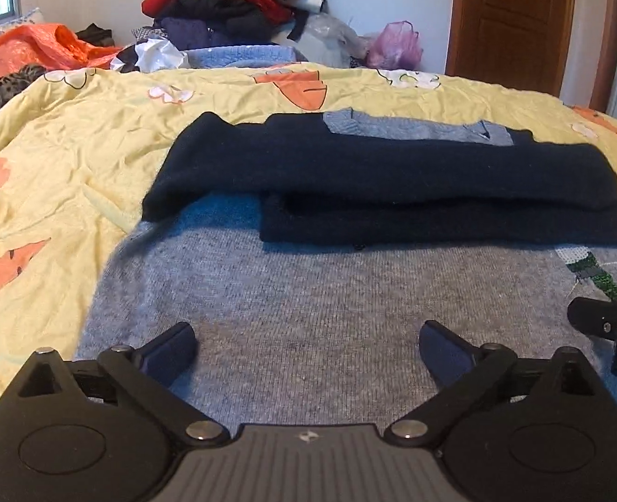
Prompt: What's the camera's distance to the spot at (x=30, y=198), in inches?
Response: I'd estimate 9.0 in.

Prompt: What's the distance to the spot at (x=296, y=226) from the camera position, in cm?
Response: About 17.9 cm from the camera.

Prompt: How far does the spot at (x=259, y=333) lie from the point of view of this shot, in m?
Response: Maybe 0.140 m.

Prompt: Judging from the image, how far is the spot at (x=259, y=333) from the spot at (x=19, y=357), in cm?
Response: ~12.3 cm

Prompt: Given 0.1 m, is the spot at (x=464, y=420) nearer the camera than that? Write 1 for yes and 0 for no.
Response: 1

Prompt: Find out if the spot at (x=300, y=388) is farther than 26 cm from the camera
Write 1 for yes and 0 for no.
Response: 0

